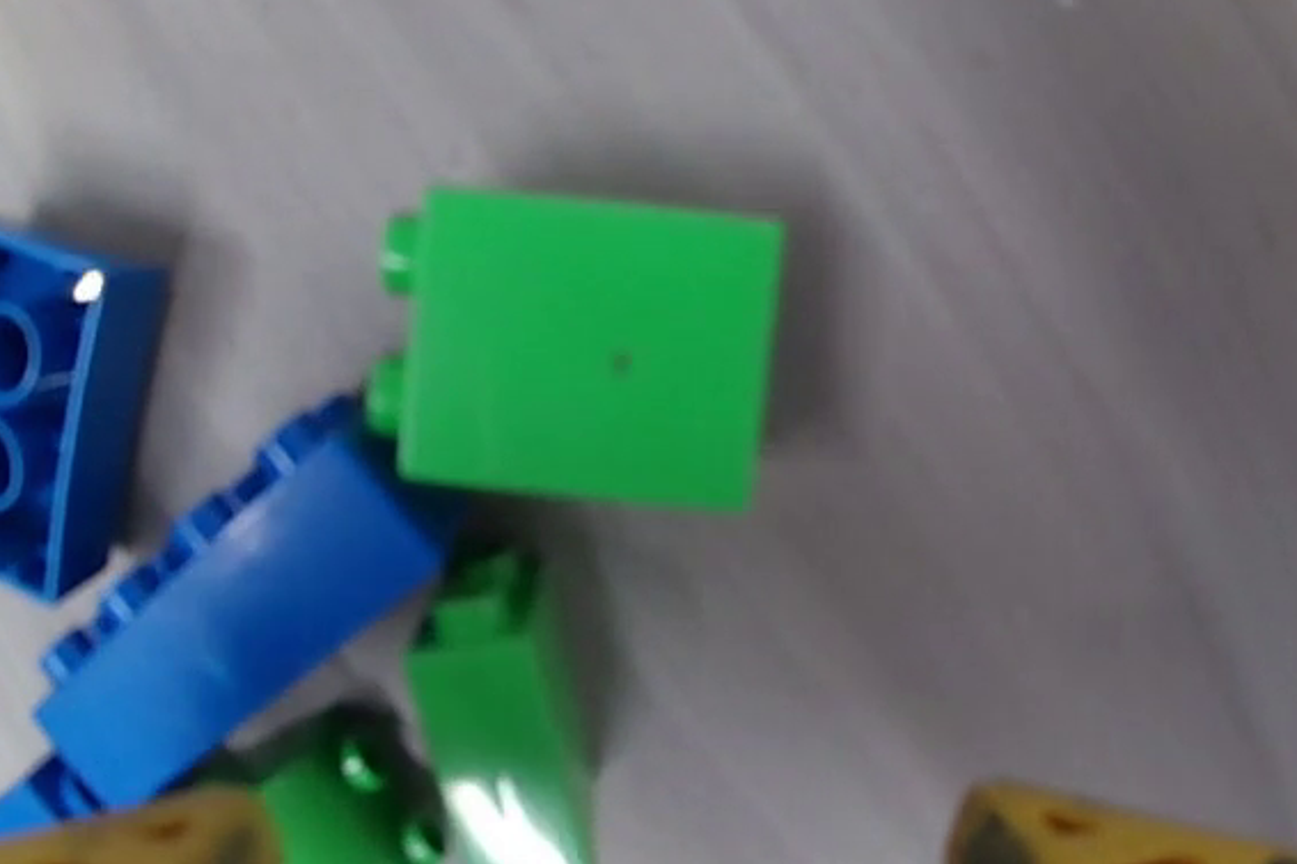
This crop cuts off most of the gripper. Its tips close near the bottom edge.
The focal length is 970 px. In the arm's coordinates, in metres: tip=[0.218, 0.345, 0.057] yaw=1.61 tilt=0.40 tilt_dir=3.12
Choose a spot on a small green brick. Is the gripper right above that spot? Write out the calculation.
Small green brick: at (502, 757)
Spot straight below the gripper: (633, 678)
Offset right in the picture: about -0.017 m
Offset up in the picture: about 0.002 m
Picture right, in the arm's axes = (cos(yaw), sin(yaw)) = (cos(1.61), sin(1.61)) = (-0.039, 0.999)
Picture up, in the arm's axes = (-sin(yaw), cos(yaw)) = (-0.999, -0.039)
Move = offset right * picture right + offset up * picture up = -0.017 * (-0.039, 0.999) + 0.002 * (-0.999, -0.039) = (-0.001, -0.017) m
Goal = tip + move = (0.218, 0.345) + (-0.001, -0.017) = (0.217, 0.328) m
Length of the move = sqrt((-0.001)^2 + (-0.017)^2) = 0.017 m
Lined up (within 0.02 m)? 0.017 < 0.02, so yes
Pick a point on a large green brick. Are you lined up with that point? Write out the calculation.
Large green brick: at (590, 349)
Spot straight below the gripper: (633, 678)
Offset right in the picture: about -0.006 m
Offset up in the picture: about 0.050 m
Picture right, in the arm's axes = (cos(yaw), sin(yaw)) = (cos(1.61), sin(1.61)) = (-0.039, 0.999)
Picture up, in the arm's axes = (-sin(yaw), cos(yaw)) = (-0.999, -0.039)
Move = offset right * picture right + offset up * picture up = -0.006 * (-0.039, 0.999) + 0.050 * (-0.999, -0.039) = (-0.050, -0.008) m
Goal = tip + move = (0.218, 0.345) + (-0.050, -0.008) = (0.168, 0.337) m
Length of the move = sqrt((-0.050)^2 + (-0.008)^2) = 0.051 m
Lined up (within 0.02 m)? 0.051 >= 0.02, so no
